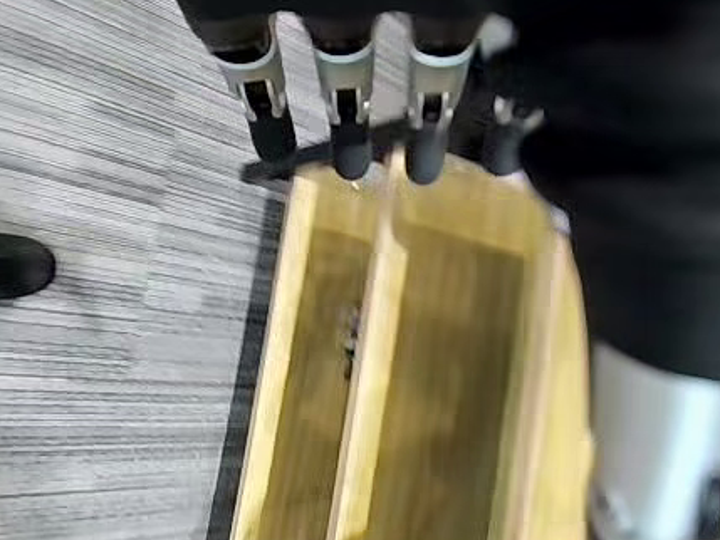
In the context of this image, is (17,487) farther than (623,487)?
Yes

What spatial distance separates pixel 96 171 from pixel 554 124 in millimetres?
629

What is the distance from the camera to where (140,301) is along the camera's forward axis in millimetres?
635

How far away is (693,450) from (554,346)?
0.899 feet

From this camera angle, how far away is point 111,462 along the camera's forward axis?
0.63 metres

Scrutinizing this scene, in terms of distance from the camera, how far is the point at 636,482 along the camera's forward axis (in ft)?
0.21

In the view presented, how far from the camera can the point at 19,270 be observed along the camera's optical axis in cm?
55.3

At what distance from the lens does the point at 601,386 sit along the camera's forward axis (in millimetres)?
66

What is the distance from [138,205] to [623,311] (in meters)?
0.64

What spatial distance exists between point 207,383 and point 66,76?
374 millimetres

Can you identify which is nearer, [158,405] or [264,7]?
[264,7]

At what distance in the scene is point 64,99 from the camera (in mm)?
586

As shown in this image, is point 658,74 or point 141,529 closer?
point 658,74

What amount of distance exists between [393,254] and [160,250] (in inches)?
12.25

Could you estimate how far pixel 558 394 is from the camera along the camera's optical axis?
0.32m

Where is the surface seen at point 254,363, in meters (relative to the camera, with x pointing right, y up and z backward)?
(-0.134, -0.122, -0.712)

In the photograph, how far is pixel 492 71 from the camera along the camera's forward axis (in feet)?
0.22

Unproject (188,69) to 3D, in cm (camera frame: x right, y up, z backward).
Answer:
(-19.9, 23.8, -64.9)

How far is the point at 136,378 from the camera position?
638 millimetres

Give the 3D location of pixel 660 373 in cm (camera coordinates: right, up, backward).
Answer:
(3.5, -1.2, -5.7)

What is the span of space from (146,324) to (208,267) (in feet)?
0.31

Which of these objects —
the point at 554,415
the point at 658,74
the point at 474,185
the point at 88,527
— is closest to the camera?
the point at 658,74

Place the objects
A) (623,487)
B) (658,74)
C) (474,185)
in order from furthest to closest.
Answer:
(474,185) → (623,487) → (658,74)
